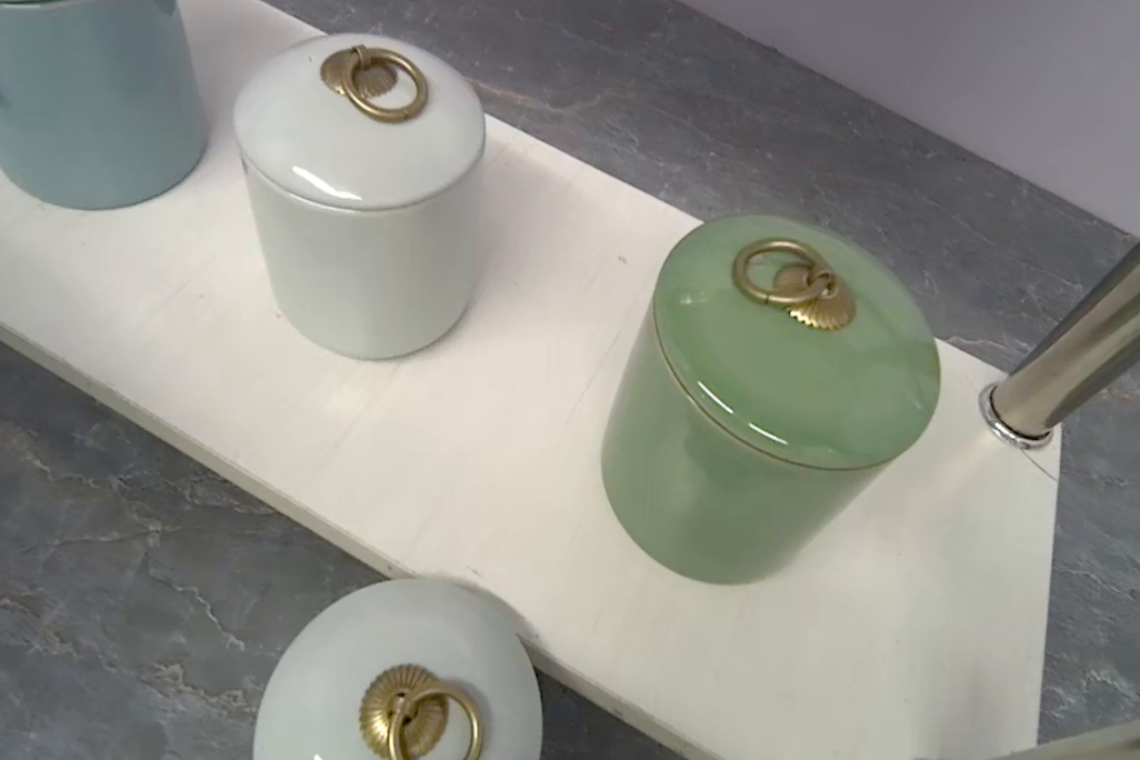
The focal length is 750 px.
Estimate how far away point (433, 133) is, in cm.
22.2
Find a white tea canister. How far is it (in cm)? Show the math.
Location: (399, 725)
Edge pixels: (253, 741), (540, 741)
Size in the image = 540 - 253 = 287 px
Actual size ~ 7.4 cm
Distance from the camera = focal length * actual size / size in the image = 750 * 7.4 / 287 = 19.3 cm
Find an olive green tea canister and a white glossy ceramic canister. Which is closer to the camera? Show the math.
Olive green tea canister: pixel (785, 377), depth ~ 18.6 cm
White glossy ceramic canister: pixel (355, 118), depth ~ 21.4 cm
Comparison: 18.6 < 21.4
Closer: olive green tea canister
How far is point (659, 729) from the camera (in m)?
0.23
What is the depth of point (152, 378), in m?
0.26
